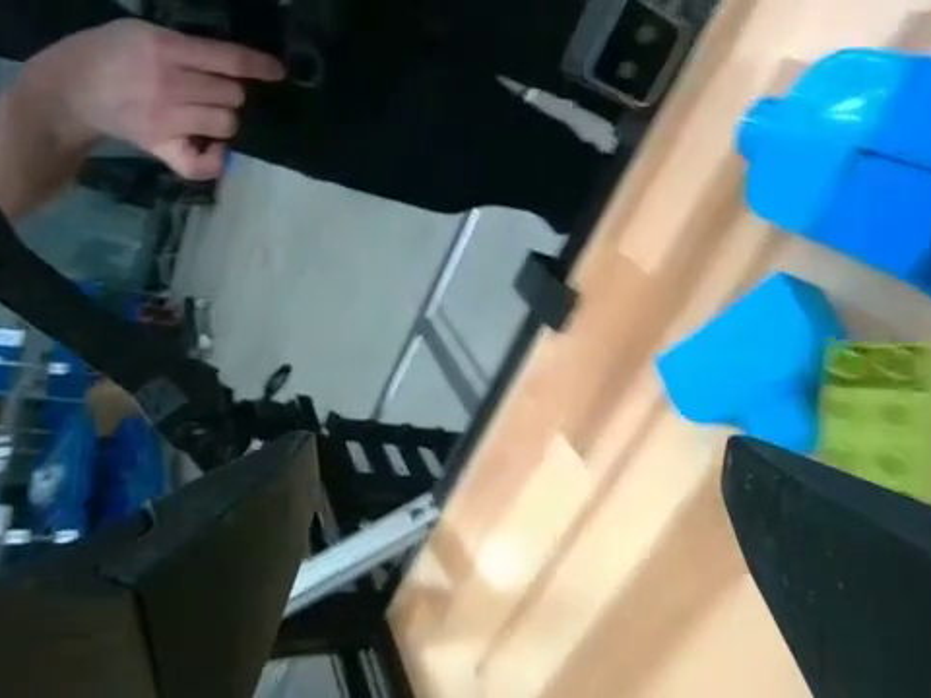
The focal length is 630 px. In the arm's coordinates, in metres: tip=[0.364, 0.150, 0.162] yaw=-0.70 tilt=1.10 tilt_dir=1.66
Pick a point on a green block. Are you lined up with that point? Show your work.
Green block: pixel (883, 443)
Where the gripper would land if lowered vertically: (928, 508)
Offset right in the picture ~ -0.001 m
Offset up in the picture ~ 0.020 m
Picture right, in the arm's axes = (cos(yaw), sin(yaw)) = (cos(-0.70), sin(-0.70)) = (0.765, -0.644)
Picture up, in the arm's axes = (-sin(yaw), cos(yaw)) = (0.644, 0.765)
Move = offset right * picture right + offset up * picture up = -0.001 * (0.765, -0.644) + 0.020 * (0.644, 0.765) = (0.012, 0.016) m
Goal = tip + move = (0.364, 0.150) + (0.012, 0.016) = (0.376, 0.166) m
Distance to move = sqrt(0.012**2 + 0.016**2) = 0.02000 m
Lined up (within 0.02 m)? 0.02000 >= 0.02, so no
